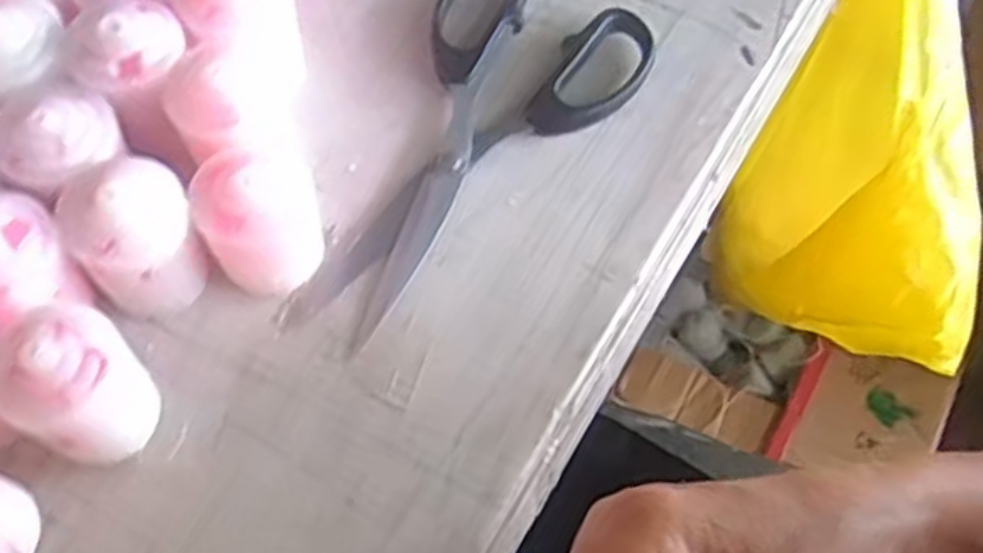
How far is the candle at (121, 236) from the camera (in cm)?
32.0
